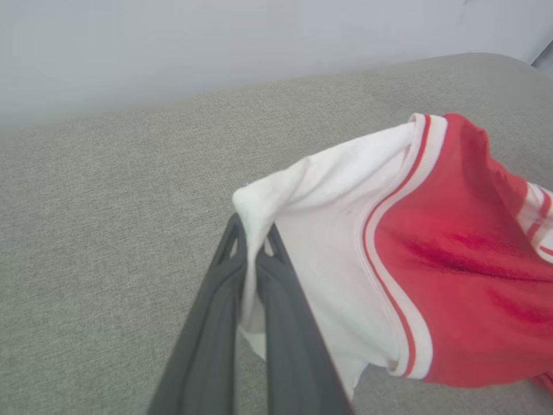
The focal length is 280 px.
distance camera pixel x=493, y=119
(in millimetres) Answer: 351
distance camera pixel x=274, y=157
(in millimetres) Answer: 265
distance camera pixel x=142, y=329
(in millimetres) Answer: 174
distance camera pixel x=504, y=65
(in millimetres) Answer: 460
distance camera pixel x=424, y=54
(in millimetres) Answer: 639
